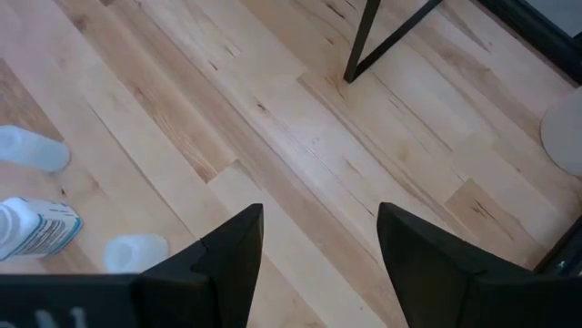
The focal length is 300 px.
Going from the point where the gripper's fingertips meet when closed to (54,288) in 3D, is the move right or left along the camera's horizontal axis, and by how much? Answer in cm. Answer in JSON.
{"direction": "left", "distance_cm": 4.0}

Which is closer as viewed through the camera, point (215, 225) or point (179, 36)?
point (215, 225)

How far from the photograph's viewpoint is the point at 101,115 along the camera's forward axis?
1.102 feet

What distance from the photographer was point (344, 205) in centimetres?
31.7

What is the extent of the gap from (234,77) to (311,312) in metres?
0.27

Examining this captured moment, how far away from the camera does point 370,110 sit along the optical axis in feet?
1.12

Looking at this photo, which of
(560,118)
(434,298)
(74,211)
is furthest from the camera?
(560,118)

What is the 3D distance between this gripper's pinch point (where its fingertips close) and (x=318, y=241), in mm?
208

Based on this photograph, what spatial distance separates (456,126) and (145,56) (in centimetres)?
37.5

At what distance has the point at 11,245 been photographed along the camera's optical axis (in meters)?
0.24

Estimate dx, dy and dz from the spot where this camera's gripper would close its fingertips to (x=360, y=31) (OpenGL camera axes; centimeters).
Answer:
(4.9, 14.0, -15.6)

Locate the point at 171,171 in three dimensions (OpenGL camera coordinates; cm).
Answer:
(-13.4, -0.6, -32.2)

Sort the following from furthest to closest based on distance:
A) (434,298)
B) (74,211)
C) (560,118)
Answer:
(560,118)
(74,211)
(434,298)

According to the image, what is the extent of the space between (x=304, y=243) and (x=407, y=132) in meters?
0.17

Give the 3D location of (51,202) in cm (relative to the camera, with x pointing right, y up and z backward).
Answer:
(-24.3, -3.6, -29.3)

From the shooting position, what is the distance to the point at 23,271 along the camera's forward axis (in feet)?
0.98

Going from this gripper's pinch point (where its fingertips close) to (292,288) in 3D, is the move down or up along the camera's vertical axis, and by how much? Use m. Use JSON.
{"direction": "down", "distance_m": 0.104}

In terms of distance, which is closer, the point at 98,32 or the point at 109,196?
the point at 109,196

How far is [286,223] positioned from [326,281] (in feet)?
0.23

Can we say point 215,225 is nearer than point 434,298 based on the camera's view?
No

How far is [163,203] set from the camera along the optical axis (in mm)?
315

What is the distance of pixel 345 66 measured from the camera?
35.5 centimetres

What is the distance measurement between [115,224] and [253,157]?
0.16 m

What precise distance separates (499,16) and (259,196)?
0.38m

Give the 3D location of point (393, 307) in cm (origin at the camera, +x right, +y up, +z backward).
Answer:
(9.9, -14.1, -29.5)

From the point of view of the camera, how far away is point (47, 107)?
337mm

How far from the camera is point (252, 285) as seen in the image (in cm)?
8.9
